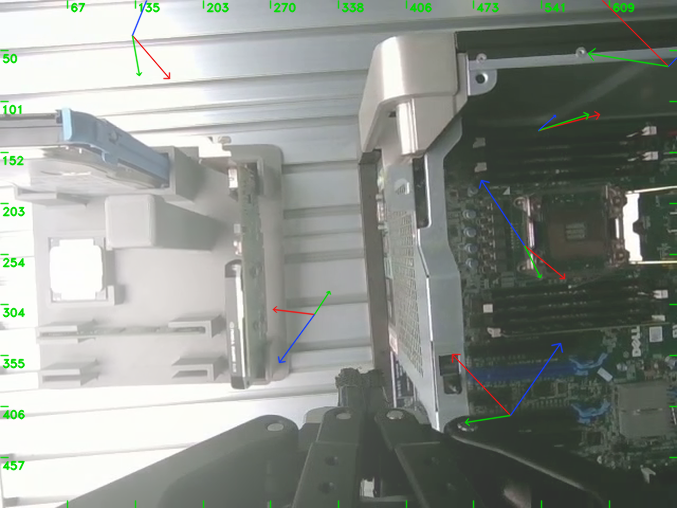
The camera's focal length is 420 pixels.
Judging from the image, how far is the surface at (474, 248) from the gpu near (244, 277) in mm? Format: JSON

{"value_mm": 190}

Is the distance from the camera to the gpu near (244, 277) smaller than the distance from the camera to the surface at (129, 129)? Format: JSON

{"value": true}

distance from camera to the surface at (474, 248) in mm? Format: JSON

{"value_mm": 349}

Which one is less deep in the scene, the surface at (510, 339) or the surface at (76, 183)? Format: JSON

{"value": "surface at (76, 183)"}

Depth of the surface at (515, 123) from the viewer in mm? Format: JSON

{"value_mm": 341}

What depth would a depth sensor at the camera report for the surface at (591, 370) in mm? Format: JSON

{"value_mm": 358}

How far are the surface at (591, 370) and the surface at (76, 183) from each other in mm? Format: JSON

{"value_mm": 436}

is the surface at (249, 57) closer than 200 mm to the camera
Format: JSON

{"value": false}

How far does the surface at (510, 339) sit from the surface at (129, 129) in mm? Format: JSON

{"value_mm": 381}

